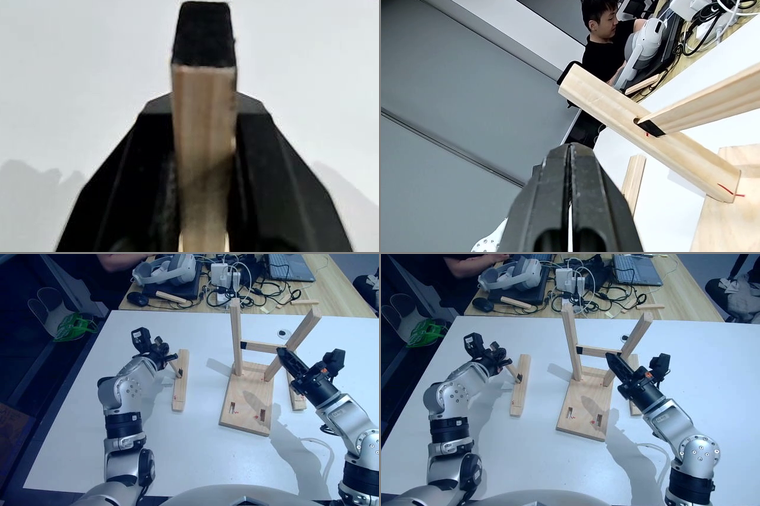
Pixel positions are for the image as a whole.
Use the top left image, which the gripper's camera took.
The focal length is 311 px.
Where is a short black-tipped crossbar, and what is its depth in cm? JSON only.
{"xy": [204, 103], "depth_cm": 5.7}
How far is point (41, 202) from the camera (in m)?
0.156
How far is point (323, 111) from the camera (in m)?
0.263
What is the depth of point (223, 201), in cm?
7.0
